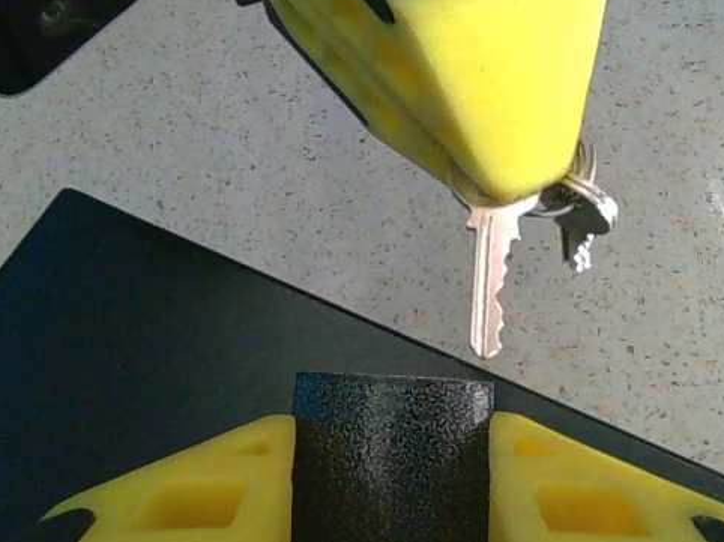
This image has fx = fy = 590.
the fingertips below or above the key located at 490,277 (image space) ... below
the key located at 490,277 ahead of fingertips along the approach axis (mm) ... 11
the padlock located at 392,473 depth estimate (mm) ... 84
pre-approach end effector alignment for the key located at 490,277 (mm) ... 15 to the right, 27 up
